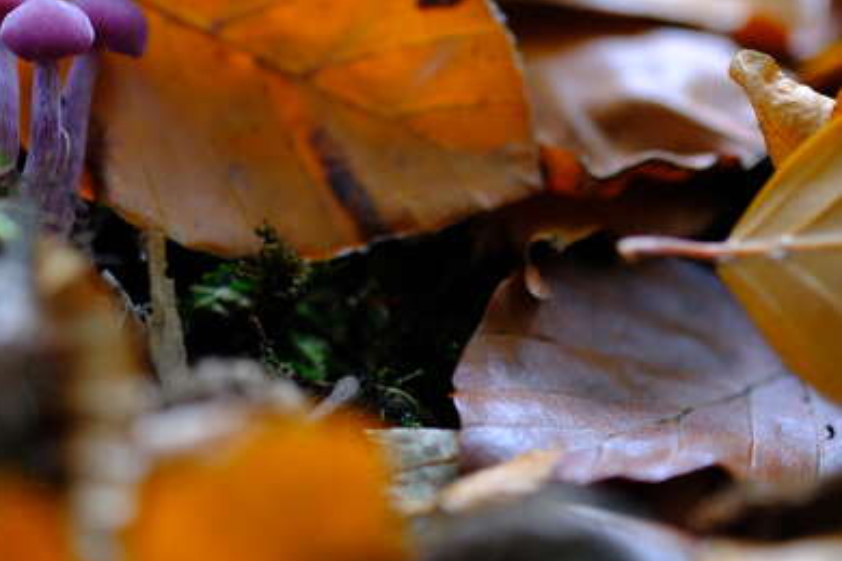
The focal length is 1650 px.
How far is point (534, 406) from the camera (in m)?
0.186
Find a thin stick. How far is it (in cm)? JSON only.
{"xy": [163, 316], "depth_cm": 18.3}
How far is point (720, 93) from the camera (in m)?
0.237
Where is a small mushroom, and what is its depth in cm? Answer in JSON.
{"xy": [85, 72], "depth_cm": 19.8}
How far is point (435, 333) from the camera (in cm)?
20.5
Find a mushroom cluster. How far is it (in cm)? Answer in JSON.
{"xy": [44, 52], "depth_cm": 18.2}
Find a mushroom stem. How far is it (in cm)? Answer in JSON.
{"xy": [76, 134], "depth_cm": 19.5}
